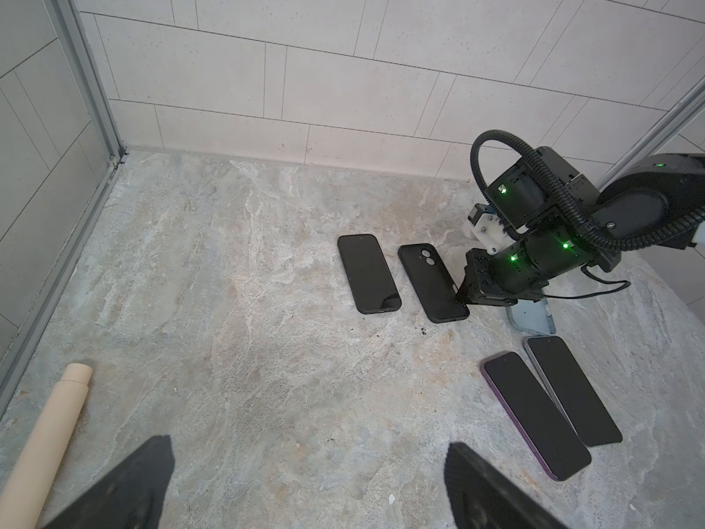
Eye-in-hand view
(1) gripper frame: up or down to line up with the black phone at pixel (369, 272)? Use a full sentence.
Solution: In the gripper's frame, the vertical direction toward the black phone at pixel (369, 272) is down.
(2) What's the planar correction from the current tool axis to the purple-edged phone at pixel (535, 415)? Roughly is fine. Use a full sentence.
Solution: The alignment correction needed for the purple-edged phone at pixel (535, 415) in the gripper's frame is 31 cm to the right and 24 cm down.
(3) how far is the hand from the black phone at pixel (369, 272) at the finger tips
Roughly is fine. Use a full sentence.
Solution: From the end effector fingertips to the black phone at pixel (369, 272) it is 42 cm.
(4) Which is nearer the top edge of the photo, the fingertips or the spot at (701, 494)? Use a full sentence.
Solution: The fingertips are closer to the top edge than the spot at (701, 494).
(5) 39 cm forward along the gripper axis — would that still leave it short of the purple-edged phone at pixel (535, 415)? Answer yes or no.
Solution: no
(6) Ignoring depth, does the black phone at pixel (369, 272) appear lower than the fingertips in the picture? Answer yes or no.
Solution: No.
